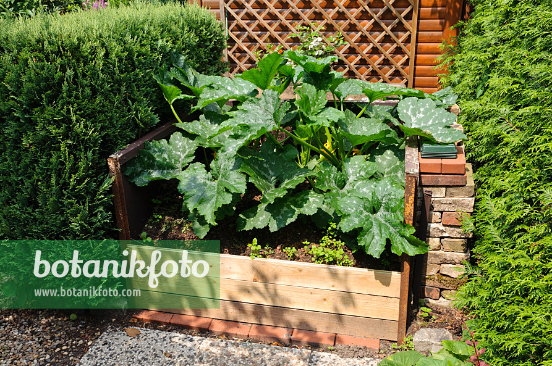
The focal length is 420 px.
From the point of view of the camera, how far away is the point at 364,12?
5540mm

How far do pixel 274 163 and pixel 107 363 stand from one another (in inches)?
57.9

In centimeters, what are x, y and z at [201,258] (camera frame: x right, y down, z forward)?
(-44, 46, 256)

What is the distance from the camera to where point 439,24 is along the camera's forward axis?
207 inches

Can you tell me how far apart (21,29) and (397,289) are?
2500 millimetres

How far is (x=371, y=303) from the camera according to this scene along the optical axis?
7.71 ft

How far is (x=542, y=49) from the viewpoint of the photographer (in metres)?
1.91

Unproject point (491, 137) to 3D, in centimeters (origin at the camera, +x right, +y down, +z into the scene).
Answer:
(112, -24, 218)

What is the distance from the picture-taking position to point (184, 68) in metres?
3.13

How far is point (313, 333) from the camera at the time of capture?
2470mm

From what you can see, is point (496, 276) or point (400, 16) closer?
point (496, 276)

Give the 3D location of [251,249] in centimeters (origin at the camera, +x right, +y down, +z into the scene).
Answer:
(-15, 42, 267)

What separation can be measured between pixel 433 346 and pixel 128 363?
165 cm

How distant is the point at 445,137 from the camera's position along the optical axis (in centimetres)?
250

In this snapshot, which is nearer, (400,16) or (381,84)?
(381,84)

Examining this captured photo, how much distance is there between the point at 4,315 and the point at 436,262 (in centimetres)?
267

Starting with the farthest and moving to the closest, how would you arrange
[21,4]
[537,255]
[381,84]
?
[21,4]
[381,84]
[537,255]

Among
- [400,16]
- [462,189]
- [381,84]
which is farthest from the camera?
[400,16]

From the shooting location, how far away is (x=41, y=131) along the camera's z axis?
7.59 feet

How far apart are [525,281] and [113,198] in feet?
7.21

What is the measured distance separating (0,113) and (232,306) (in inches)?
65.9

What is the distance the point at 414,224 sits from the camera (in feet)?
8.41

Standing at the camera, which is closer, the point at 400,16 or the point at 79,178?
the point at 79,178
